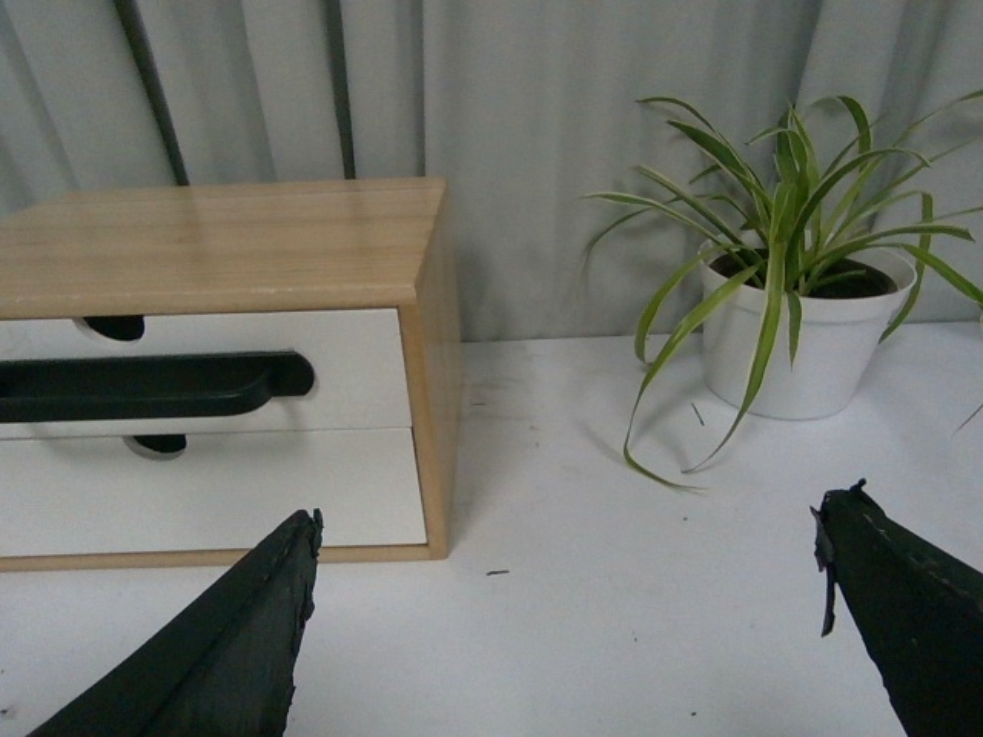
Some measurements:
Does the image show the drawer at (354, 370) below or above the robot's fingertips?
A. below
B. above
B. above
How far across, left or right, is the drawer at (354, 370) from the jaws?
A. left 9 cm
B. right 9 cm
A. left 9 cm
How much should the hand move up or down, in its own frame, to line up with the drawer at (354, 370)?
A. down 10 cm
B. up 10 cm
A. down 10 cm
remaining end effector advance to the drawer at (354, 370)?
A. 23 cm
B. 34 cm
A. 23 cm
